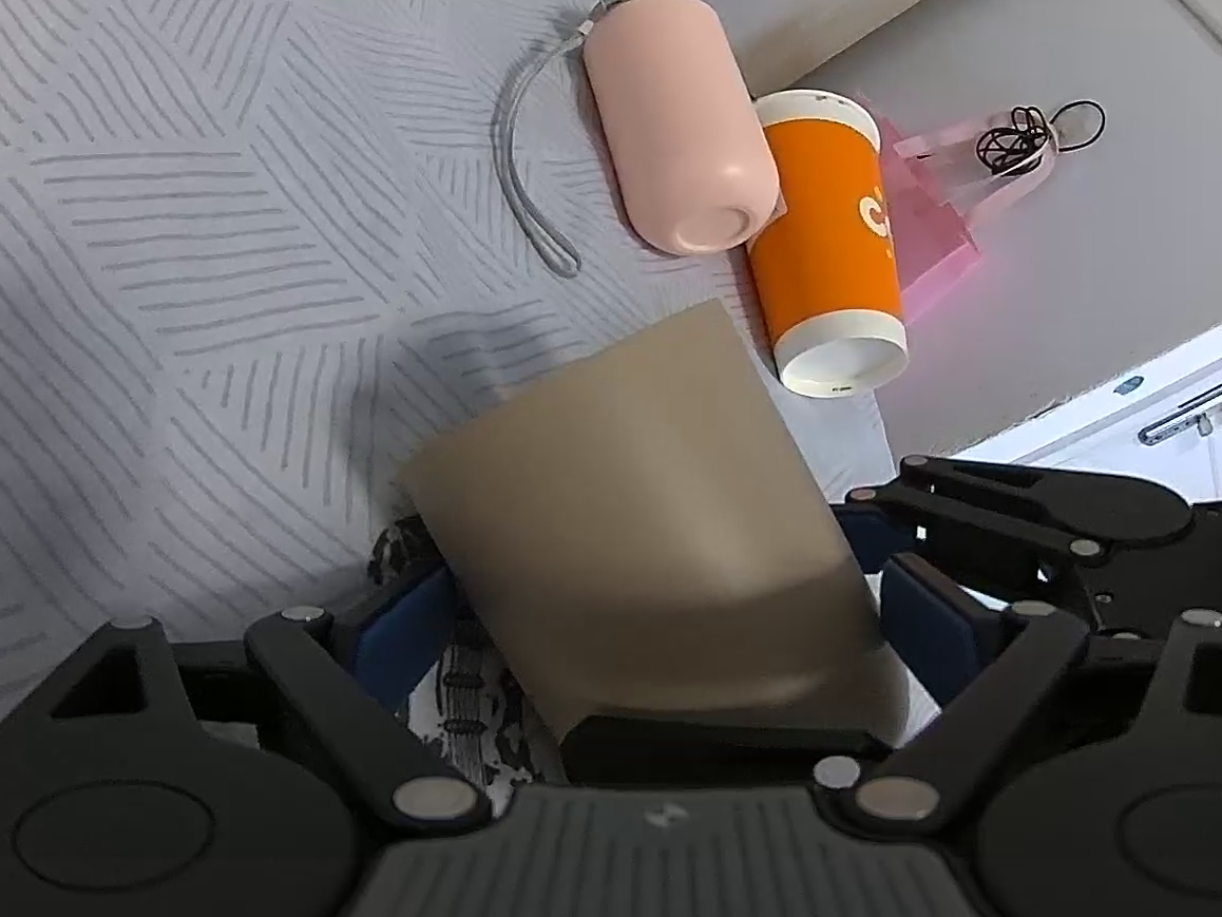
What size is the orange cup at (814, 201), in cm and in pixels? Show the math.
Actual size: about 15.2 cm
Edge pixels: (800, 89), (840, 395)
Size in pixels = sqrt((840 - 800)^2 + (395 - 89)^2) = 309 px
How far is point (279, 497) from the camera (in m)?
0.138
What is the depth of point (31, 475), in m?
0.098
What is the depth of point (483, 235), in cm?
22.5
